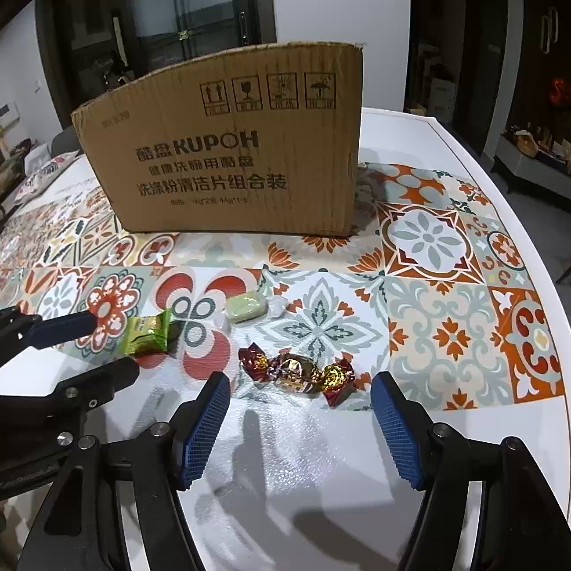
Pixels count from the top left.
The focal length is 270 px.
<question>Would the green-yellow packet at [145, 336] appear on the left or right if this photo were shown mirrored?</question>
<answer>right</answer>
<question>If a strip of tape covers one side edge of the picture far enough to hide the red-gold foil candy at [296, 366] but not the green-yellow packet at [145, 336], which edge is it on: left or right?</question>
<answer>right</answer>
